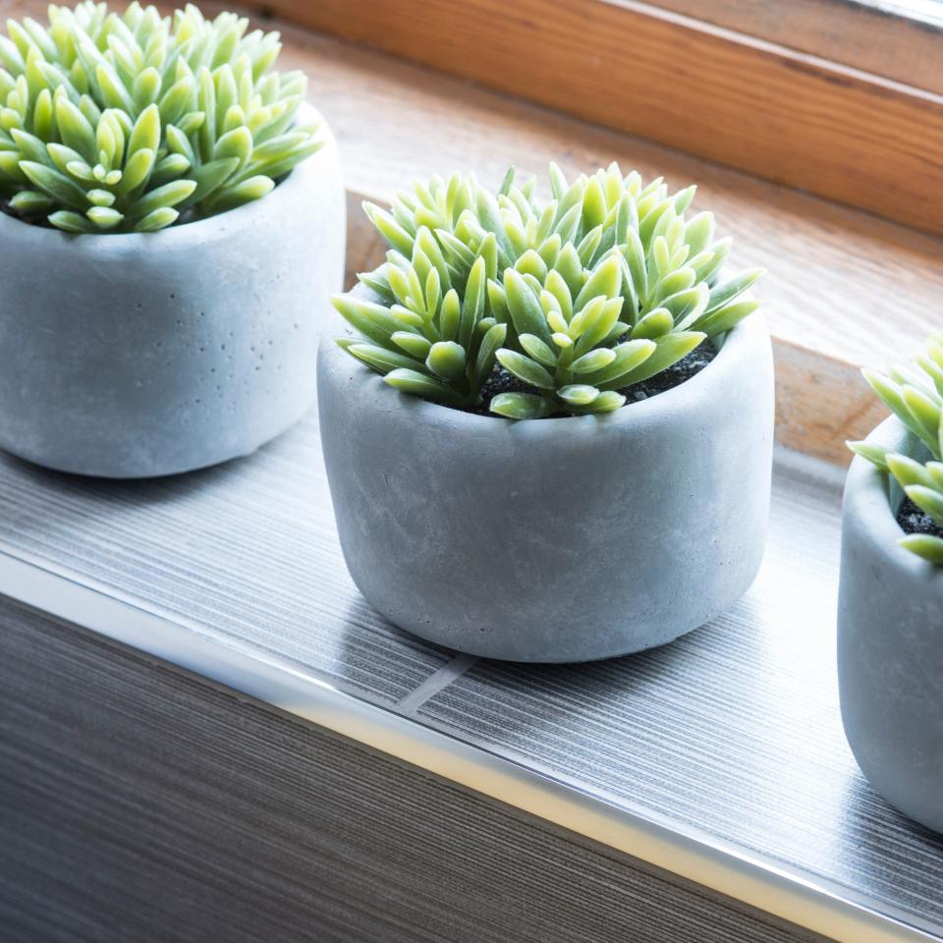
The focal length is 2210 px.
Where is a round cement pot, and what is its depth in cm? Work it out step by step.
Location: (554, 509)
Edge pixels: (338, 517), (766, 501)
Span in the image = √((766 − 338)² + (517 − 501)²) = 428 px
Actual span ≈ 9.0 cm
Depth = focal length × actual span / span in the image = 2210 × 9.0 / 428 = 46.5 cm
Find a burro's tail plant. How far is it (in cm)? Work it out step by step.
Location: (542, 291)
Edge pixels: (339, 308), (757, 273)
Span in the image = √((757 − 339)² + (308 − 273)²) = 419 px
Actual span ≈ 8.8 cm
Depth = focal length × actual span / span in the image = 2210 × 8.8 / 419 = 46.4 cm
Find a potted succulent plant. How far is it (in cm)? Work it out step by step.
Location: (550, 420)
Edge pixels: (530, 181), (566, 660)
Span in the image = √((566 − 530)² + (660 − 181)²) = 480 px
Actual span ≈ 10.1 cm
Depth = focal length × actual span / span in the image = 2210 × 10.1 / 480 = 46.5 cm
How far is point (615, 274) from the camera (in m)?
0.45
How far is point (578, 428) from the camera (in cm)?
44.8
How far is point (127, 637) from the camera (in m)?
0.49
